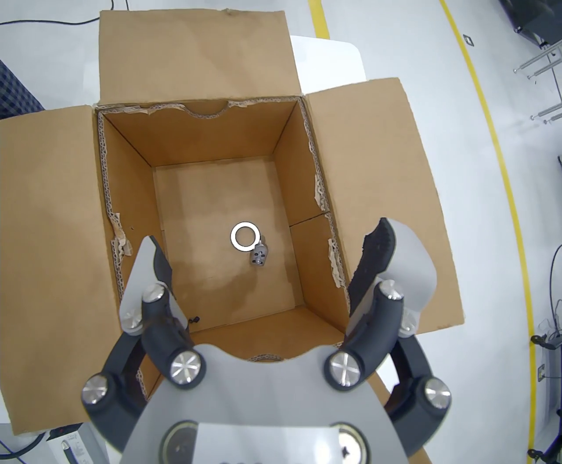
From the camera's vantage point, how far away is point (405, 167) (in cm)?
23.7

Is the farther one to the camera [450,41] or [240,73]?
[450,41]

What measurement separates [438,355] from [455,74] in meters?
2.041

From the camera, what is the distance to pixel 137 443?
0.143 ft

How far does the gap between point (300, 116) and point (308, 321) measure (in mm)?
289

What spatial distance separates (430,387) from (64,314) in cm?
27.0

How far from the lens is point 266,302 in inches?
14.54

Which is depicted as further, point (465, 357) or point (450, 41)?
point (450, 41)

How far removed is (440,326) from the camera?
21.9 cm

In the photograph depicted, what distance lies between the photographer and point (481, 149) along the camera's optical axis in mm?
1441

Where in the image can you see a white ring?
(245,237)

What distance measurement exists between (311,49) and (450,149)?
1456mm

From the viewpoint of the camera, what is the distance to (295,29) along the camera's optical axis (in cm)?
120.6

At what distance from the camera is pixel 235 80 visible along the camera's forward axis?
24.4 cm

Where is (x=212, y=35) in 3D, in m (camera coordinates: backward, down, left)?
(-0.241, -0.225, 0.071)

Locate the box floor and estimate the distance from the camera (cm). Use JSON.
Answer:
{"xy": [206, 206], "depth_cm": 37.1}

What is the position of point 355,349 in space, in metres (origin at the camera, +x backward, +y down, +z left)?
(-0.063, 0.040, -0.026)

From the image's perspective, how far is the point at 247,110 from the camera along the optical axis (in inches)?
10.39

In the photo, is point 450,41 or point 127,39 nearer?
point 127,39
